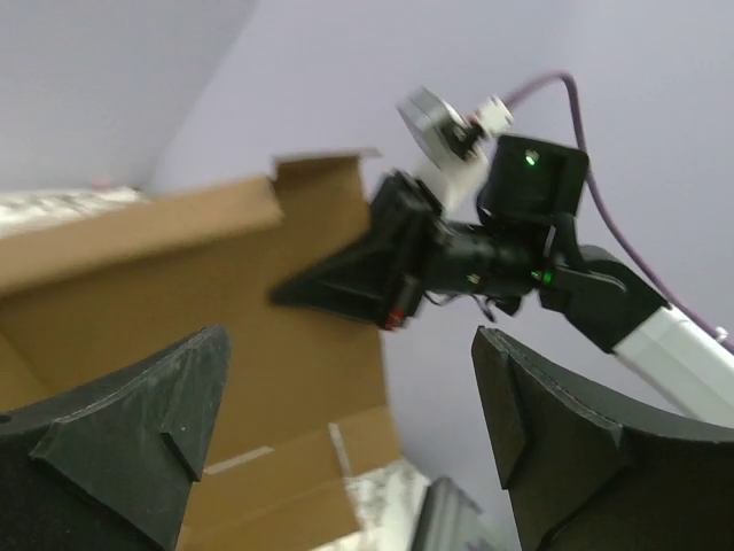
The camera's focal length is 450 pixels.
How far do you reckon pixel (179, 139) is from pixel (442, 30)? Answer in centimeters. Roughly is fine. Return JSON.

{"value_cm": 47}

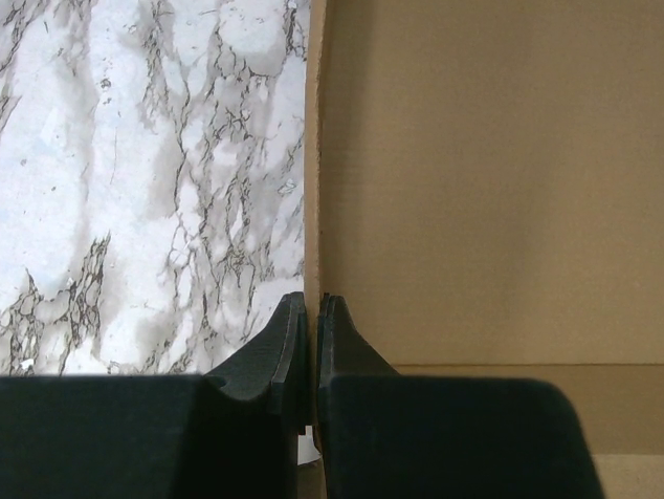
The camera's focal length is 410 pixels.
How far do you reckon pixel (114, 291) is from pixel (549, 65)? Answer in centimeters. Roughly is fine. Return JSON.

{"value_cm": 27}

